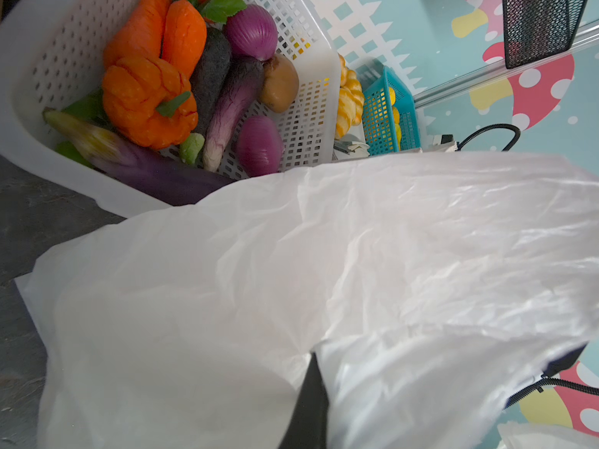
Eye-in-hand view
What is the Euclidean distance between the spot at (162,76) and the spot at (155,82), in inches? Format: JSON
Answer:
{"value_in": 0.3}
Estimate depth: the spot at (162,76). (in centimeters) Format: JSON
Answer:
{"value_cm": 21.6}
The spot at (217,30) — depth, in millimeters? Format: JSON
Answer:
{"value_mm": 319}
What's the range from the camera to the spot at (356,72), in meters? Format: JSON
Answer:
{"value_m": 0.662}
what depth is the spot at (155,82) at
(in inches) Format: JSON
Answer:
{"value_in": 8.4}
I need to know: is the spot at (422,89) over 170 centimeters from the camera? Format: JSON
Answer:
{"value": false}
